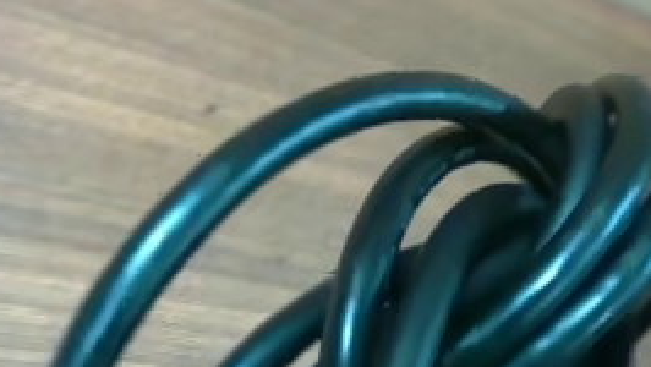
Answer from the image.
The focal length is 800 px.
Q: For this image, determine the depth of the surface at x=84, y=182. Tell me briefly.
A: Maybe 12.5 in.
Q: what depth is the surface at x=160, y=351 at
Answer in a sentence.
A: It's about 12.0 in away.
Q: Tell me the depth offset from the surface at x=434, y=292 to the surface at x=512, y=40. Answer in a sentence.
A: It's 14.5 in deeper.
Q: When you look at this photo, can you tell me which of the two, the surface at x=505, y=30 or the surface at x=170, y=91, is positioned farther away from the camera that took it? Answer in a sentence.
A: The surface at x=505, y=30 is more distant.
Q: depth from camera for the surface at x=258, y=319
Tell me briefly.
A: Roughly 13.0 in from the viewpoint.
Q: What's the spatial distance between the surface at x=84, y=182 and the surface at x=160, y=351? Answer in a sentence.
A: I'd say 2.9 in.
